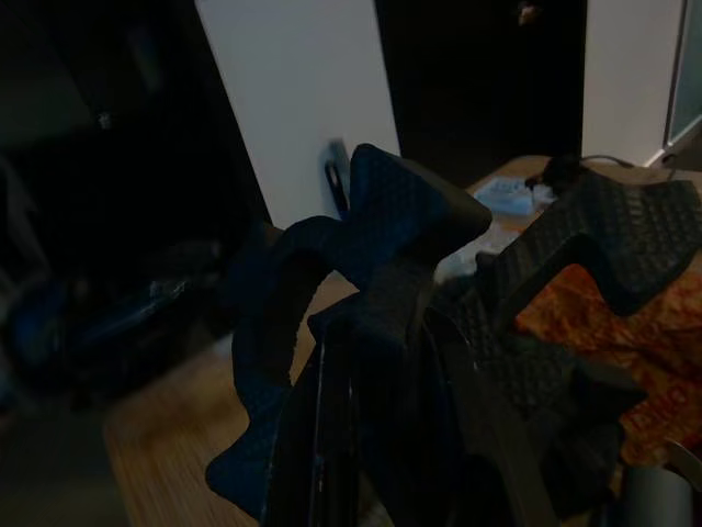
please estimate depth for the orange crumpled wrapper at pixel [592, 331]
[A] 236 millimeters [B] 141 millimeters
[A] 236 millimeters
please estimate depth for point [461, 369]
[A] 54 millimeters [B] 82 millimeters
[B] 82 millimeters
please estimate depth for point [260, 123]
[A] 758 millimeters [B] 419 millimeters
[A] 758 millimeters
please estimate depth for point [650, 215]
[A] 187 millimeters [B] 315 millimeters [C] 111 millimeters
[C] 111 millimeters
please estimate depth for point [211, 55]
[A] 332 millimeters [B] 693 millimeters [C] 1445 millimeters
[B] 693 millimeters
please estimate depth for point [262, 290]
[A] 79 millimeters [B] 138 millimeters
[B] 138 millimeters
For this image, determine the depth of point [510, 309].
[A] 199 millimeters [B] 584 millimeters [C] 116 millimeters [D] 341 millimeters
[C] 116 millimeters
